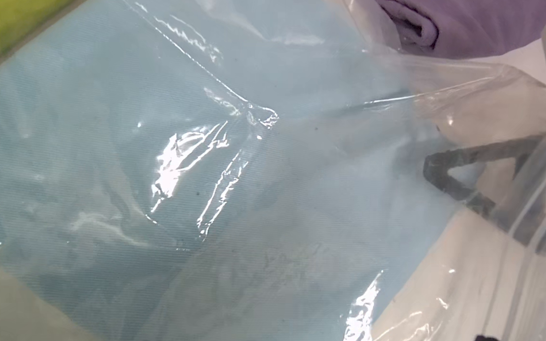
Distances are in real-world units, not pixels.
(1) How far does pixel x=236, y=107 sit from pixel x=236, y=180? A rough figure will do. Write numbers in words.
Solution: forty-three millimetres
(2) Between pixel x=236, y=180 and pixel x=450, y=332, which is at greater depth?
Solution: pixel x=450, y=332
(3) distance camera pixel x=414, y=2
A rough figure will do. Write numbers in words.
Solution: two hundred ninety-two millimetres
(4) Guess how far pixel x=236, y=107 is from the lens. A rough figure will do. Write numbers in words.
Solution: two hundred eleven millimetres
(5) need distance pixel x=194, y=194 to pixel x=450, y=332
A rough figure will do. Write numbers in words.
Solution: two hundred twenty-six millimetres
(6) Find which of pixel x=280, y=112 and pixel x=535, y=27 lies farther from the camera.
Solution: pixel x=535, y=27
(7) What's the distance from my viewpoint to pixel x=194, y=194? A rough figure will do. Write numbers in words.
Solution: two hundred seven millimetres
